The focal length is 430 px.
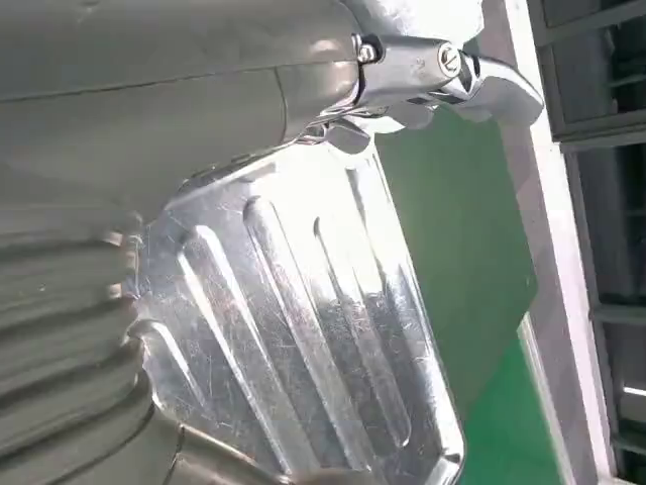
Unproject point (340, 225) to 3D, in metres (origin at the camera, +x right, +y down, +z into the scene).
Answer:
(0.012, -0.011, 0.291)

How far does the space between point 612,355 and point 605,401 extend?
0.885 feet

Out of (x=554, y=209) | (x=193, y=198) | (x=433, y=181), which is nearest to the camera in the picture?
(x=193, y=198)

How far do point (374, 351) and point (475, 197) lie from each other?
0.308 meters

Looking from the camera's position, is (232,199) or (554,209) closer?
(232,199)

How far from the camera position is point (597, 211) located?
2326 millimetres

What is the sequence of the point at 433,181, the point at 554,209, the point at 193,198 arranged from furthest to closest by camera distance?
the point at 554,209 → the point at 433,181 → the point at 193,198

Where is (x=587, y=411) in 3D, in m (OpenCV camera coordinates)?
(1.554, 0.997, 2.375)

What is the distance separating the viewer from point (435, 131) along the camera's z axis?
469 millimetres

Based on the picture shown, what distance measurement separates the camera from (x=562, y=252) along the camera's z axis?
87.32 inches

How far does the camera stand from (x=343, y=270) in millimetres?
292

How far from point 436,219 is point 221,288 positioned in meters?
0.301

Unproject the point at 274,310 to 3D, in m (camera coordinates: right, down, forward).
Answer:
(-0.027, 0.039, 0.251)

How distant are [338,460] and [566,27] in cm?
241.0

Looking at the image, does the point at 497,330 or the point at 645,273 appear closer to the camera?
the point at 497,330

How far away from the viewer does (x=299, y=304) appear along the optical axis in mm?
264

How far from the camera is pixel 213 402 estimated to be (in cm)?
22.0

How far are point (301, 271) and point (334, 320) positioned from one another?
44 millimetres

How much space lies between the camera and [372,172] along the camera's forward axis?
0.307 metres

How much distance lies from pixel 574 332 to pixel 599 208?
28.77 inches

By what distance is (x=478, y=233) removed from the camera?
0.541 m

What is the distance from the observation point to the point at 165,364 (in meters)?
0.204

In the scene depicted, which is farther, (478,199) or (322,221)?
(478,199)
